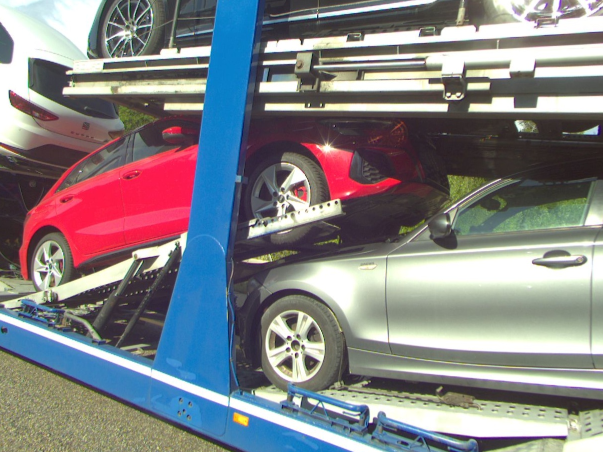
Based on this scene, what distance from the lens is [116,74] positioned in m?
3.87

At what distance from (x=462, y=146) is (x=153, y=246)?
9.51 feet

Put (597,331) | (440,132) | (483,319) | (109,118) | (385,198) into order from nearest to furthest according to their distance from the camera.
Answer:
(597,331) < (483,319) < (385,198) < (440,132) < (109,118)

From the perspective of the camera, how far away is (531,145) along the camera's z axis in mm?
4335

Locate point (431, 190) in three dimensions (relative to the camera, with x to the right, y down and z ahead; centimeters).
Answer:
(84, -22, 322)

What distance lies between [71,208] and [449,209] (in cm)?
339

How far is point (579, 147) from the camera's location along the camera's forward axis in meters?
4.14

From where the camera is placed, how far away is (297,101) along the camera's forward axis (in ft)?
10.0

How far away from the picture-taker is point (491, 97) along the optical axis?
96.5 inches

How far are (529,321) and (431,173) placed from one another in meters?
1.09

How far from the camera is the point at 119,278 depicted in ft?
15.2

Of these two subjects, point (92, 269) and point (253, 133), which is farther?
point (92, 269)

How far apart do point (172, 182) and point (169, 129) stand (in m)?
0.49

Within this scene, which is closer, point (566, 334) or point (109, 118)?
point (566, 334)

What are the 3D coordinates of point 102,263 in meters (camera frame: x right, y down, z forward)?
(-1.74, 0.31, 4.24)

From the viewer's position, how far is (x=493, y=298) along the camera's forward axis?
2.64m

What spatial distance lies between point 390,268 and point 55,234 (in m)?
3.48

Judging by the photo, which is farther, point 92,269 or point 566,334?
point 92,269

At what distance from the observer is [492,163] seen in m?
4.54

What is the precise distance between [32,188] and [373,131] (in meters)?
4.82

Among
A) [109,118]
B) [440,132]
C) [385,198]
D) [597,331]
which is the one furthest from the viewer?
[109,118]

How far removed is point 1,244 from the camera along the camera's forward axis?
19.6 feet

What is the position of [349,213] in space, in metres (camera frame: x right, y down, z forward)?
(0.27, -0.07, 2.85)
